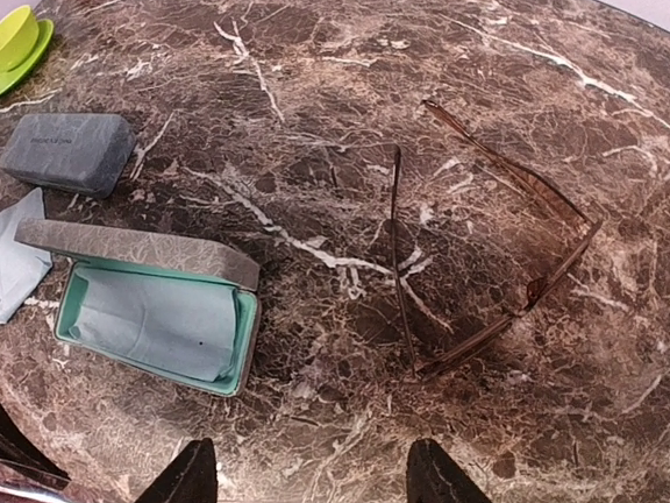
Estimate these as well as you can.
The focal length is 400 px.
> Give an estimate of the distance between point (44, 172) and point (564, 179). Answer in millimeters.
422
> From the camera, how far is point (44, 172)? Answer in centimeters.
27.9
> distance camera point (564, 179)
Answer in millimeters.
258
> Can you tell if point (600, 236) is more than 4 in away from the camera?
yes
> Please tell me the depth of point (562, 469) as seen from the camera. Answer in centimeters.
19.6
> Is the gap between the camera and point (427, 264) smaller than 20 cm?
no
